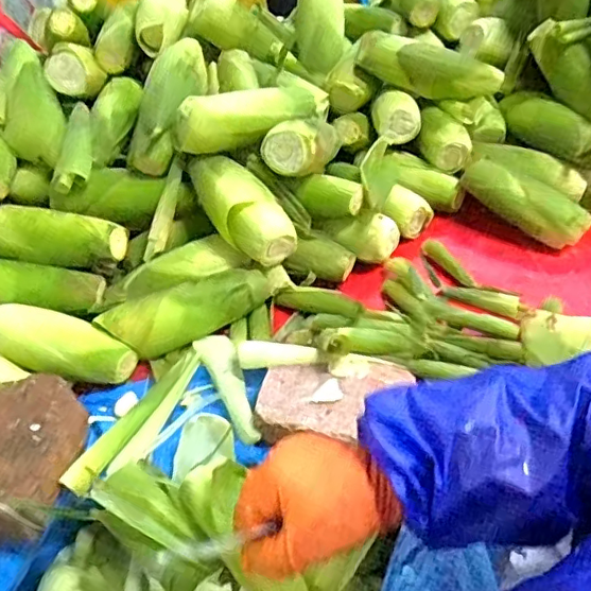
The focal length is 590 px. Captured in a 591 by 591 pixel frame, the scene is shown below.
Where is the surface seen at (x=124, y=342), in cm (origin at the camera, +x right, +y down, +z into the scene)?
(-20.2, 5.5, 70.1)

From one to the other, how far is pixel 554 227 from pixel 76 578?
727 millimetres

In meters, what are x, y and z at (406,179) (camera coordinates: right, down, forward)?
(0.169, -0.176, 0.898)

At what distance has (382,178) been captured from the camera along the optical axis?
35.05 inches

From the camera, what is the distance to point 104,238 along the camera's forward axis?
2.464 feet

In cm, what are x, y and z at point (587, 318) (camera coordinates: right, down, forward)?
(35.1, 2.8, 70.8)

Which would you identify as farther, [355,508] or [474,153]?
[474,153]

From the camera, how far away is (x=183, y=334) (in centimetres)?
71.4

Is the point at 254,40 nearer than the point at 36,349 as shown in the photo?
No

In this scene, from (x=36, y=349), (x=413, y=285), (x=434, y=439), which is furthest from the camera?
(x=413, y=285)

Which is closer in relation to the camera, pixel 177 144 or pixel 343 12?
pixel 177 144

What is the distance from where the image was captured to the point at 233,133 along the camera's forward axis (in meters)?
0.78

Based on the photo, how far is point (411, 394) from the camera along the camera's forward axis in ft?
1.29

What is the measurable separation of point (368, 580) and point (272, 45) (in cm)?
75.6

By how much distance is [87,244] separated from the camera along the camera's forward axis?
749 mm

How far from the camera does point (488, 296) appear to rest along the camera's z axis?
766 mm

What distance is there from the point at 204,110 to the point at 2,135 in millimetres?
291

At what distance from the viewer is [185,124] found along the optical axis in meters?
0.77

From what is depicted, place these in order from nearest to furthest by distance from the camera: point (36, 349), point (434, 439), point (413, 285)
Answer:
point (434, 439) → point (36, 349) → point (413, 285)

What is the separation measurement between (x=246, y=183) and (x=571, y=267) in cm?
45.6

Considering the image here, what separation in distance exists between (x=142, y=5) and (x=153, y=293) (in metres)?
0.45

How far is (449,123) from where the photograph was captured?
0.87 m

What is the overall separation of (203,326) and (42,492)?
0.25 meters
